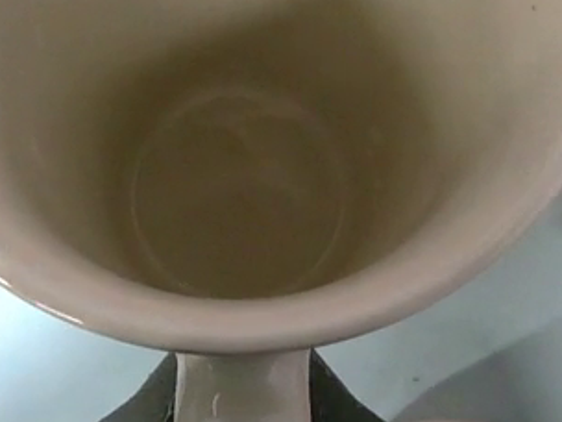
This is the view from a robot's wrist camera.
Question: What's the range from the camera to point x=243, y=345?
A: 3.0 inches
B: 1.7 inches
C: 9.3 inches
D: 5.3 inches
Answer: A

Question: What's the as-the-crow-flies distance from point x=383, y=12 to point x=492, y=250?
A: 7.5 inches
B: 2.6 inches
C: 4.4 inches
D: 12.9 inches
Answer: B

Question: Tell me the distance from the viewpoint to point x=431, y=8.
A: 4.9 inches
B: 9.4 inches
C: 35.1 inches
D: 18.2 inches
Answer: A

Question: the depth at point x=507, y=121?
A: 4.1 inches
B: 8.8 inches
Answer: A

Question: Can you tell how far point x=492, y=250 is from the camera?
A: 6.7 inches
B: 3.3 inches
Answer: B

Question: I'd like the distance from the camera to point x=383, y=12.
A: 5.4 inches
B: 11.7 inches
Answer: A

